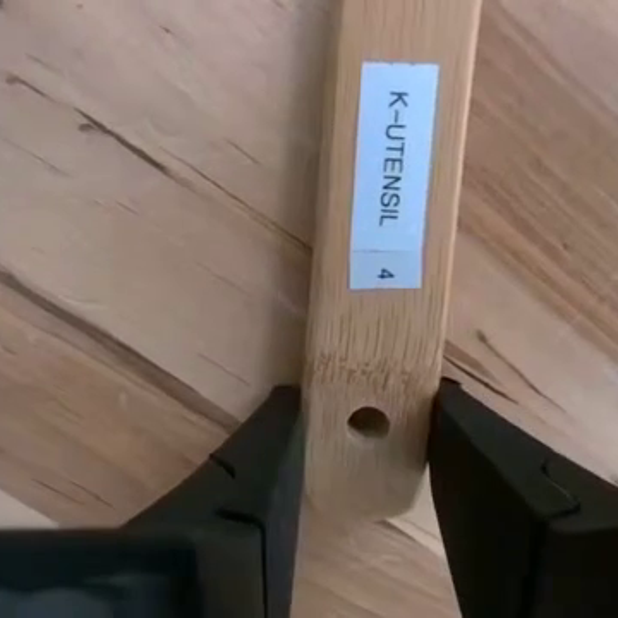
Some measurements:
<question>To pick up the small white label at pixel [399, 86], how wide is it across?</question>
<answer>approximately 1.2 cm</answer>
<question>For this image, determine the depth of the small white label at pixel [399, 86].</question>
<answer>approximately 8.4 cm</answer>
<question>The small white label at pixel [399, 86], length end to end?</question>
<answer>approximately 3.4 cm</answer>
